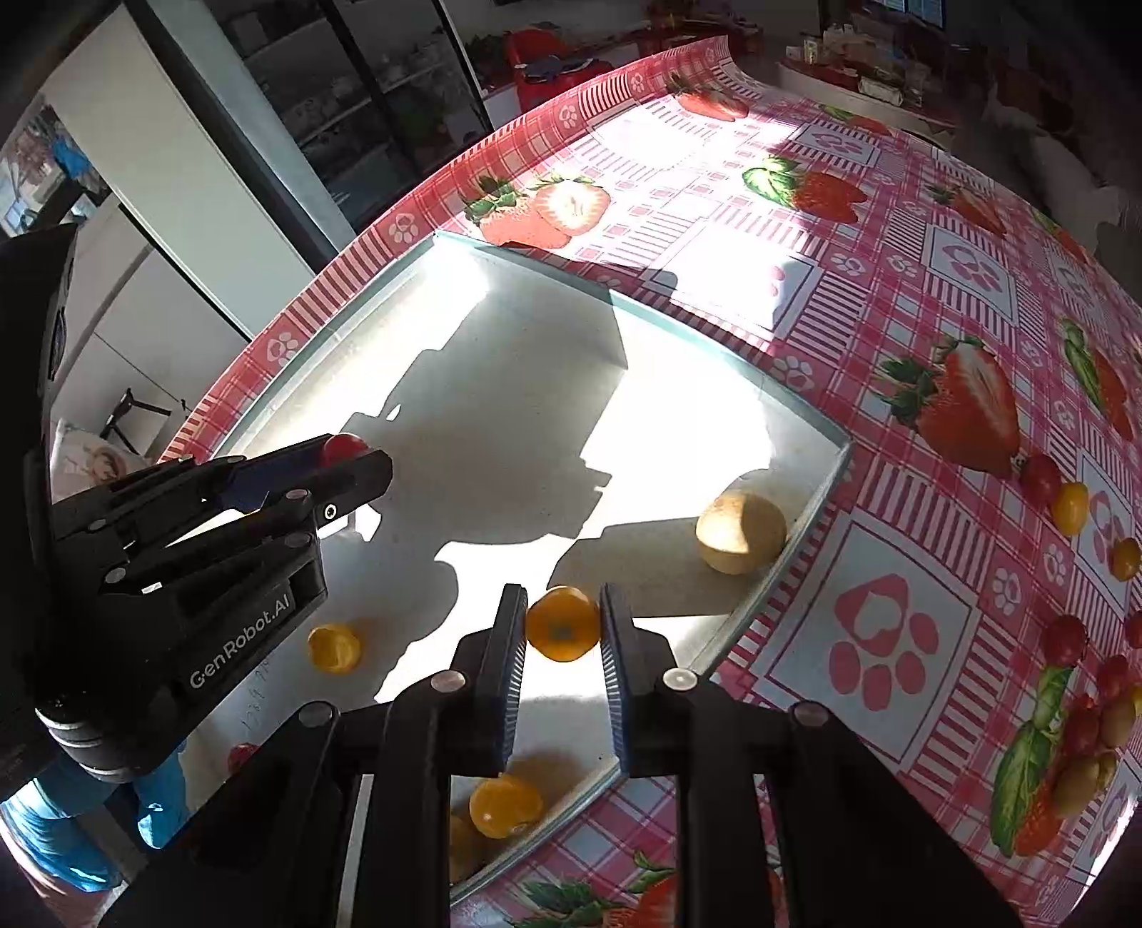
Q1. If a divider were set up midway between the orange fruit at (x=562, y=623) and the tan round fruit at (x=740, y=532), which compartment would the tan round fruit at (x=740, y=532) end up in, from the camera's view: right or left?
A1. Right.

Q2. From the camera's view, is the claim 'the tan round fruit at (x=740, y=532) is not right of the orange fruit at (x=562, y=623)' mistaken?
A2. Yes.

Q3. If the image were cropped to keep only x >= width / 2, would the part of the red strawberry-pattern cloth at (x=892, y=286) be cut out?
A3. No.

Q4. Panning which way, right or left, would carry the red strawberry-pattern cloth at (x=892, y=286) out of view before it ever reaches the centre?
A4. Left.

